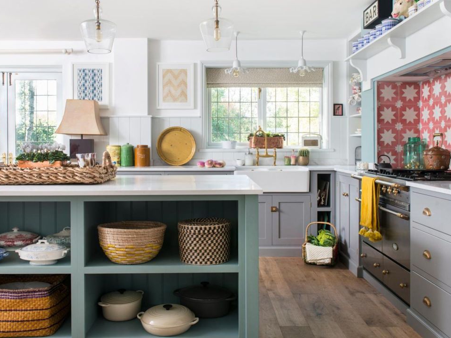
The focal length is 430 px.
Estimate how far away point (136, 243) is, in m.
2.021
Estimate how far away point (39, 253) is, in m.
2.033
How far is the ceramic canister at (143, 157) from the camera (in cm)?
493.0
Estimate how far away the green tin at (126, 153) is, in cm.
493.0
